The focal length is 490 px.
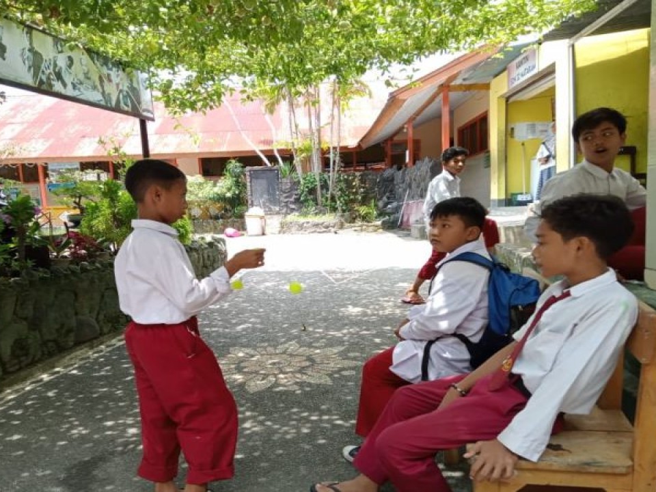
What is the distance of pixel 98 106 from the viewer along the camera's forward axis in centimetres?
582

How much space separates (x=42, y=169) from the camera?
16.1m

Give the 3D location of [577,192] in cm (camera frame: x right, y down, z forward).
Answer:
(152, -33, 308)

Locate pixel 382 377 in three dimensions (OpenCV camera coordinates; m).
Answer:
(0.26, 0.64, 2.40)

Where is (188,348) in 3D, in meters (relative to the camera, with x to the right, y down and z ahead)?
(-0.58, 0.42, 1.99)

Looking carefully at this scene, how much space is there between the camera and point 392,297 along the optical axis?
5814 millimetres

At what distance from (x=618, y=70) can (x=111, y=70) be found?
653 cm

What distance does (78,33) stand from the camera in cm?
566

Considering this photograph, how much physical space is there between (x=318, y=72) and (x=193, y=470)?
6.39 metres

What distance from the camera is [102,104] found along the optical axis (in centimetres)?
588

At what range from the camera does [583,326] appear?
1.56m

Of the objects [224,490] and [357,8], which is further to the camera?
[357,8]

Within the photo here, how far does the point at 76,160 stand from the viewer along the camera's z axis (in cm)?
1507

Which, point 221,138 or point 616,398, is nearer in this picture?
point 616,398

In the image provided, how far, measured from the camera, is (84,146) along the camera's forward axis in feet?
50.3

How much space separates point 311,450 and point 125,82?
5.72 metres

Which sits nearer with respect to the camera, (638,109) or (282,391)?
(282,391)

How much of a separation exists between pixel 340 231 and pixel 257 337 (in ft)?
33.1

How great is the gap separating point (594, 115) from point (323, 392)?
2413 mm

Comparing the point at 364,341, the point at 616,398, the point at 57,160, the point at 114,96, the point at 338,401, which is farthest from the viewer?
the point at 57,160

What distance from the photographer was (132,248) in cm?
197

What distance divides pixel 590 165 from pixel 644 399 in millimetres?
1985

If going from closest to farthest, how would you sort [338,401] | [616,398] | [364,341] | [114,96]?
[616,398] < [338,401] < [364,341] < [114,96]
